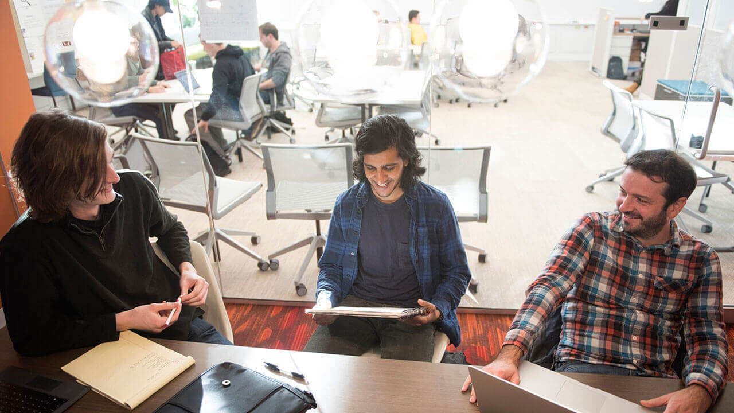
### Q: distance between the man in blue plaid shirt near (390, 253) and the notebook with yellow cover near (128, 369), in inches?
30.4in

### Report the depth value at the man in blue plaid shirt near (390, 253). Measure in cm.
184.9cm

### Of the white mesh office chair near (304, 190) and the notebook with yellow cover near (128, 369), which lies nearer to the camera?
the notebook with yellow cover

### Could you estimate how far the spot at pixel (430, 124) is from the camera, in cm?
252.6cm

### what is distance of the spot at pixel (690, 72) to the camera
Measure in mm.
2248mm

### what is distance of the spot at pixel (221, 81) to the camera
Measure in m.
2.558m

